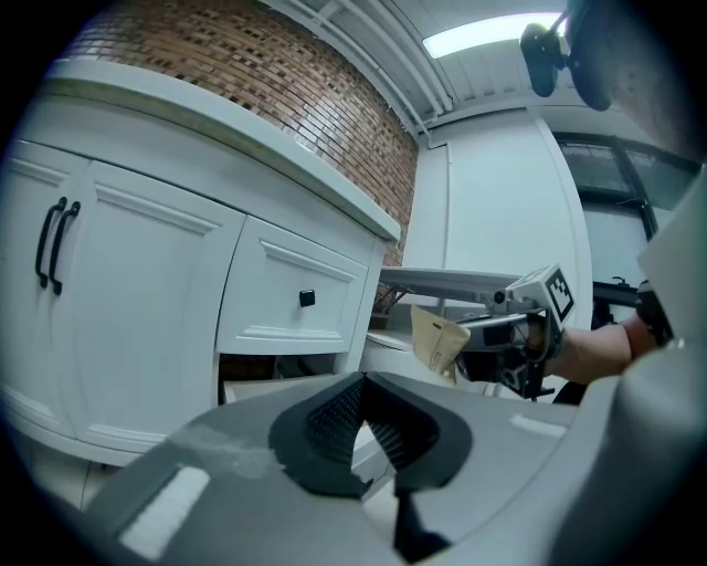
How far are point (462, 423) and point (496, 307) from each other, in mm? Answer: Approx. 221 millimetres.
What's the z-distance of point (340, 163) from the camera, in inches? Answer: Approx. 32.2 inches.
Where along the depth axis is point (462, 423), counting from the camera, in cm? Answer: Approx. 4.2 centimetres.
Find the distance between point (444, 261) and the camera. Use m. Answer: Approx. 1.042 metres.
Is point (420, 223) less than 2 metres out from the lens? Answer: Yes.
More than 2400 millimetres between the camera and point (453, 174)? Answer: No.
